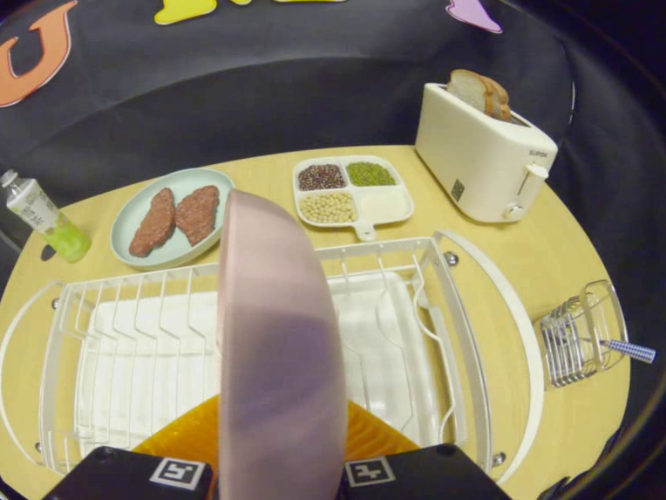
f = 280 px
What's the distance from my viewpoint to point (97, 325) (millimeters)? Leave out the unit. 247
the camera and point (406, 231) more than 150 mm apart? yes
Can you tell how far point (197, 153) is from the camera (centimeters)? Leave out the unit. 49.9
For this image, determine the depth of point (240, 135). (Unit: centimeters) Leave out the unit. 49.4
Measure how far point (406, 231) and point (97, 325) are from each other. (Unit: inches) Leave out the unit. 16.9
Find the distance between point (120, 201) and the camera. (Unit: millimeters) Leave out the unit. 450
